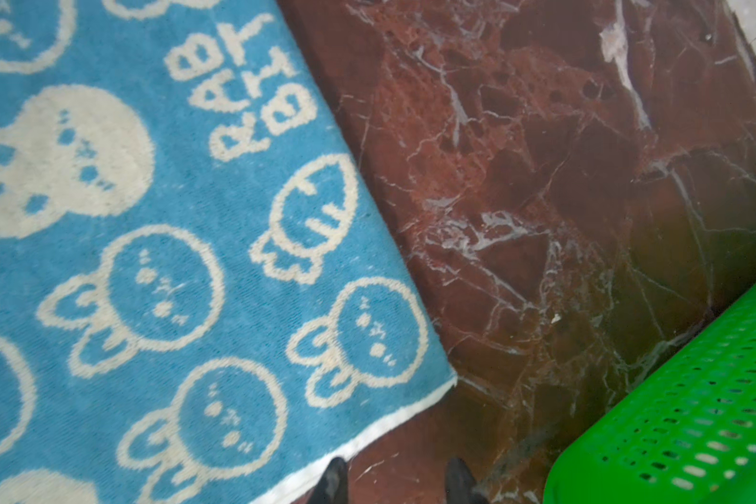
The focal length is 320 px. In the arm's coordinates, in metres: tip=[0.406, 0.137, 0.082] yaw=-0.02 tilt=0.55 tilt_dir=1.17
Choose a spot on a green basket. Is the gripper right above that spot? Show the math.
Green basket: pixel (679, 475)
Spot straight below the gripper: (359, 403)
Error right in the picture ≈ 0.117 m
Error up in the picture ≈ -0.017 m
Picture right, in the arm's axes = (cos(yaw), sin(yaw)) = (cos(-0.02), sin(-0.02)) = (1.000, -0.020)
Picture up, in the arm's axes = (-sin(yaw), cos(yaw)) = (0.020, 1.000)
Move = error right * picture right + error up * picture up = 0.117 * (1.000, -0.020) + (-0.017) * (0.020, 1.000) = (0.117, -0.019) m
Goal = tip + move = (0.406, 0.137) + (0.117, -0.019) = (0.523, 0.118) m
Length of the move = sqrt(0.117^2 + (-0.019)^2) = 0.119 m
Lined up (within 0.02 m)? 0.119 >= 0.02, so no
